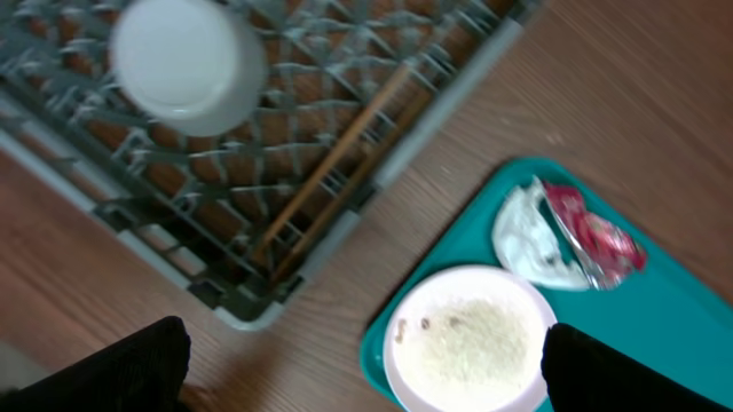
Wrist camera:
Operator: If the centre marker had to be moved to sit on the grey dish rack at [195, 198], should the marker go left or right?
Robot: Left
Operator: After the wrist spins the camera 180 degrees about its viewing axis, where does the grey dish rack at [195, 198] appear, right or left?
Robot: Right
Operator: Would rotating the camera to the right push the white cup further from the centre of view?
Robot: Yes
